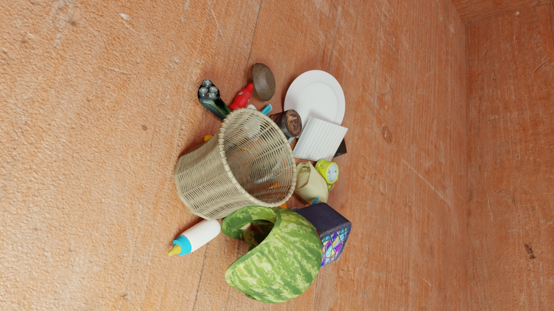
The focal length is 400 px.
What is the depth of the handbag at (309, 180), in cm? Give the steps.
Edges: (309, 162), (310, 204)
Actual size ~ 13.7 cm
Size in the image = sqrt((310 - 309)**2 + (204 - 162)**2) = 42 px
Distance from the camera = focal length * actual size / size in the image = 400 * 13.7 / 42 = 130.5 cm
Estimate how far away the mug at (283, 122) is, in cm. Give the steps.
Edges: (279, 112), (298, 136)
Actual size ~ 9.1 cm
Size in the image = sqrt((298 - 279)**2 + (136 - 112)**2) = 31 px
Distance from the camera = focal length * actual size / size in the image = 400 * 9.1 / 31 = 117.4 cm
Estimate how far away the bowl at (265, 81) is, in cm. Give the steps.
Edges: (258, 63), (268, 100)
Actual size ~ 11.6 cm
Size in the image = sqrt((268 - 258)**2 + (100 - 63)**2) = 38 px
Distance from the camera = focal length * actual size / size in the image = 400 * 11.6 / 38 = 122.1 cm
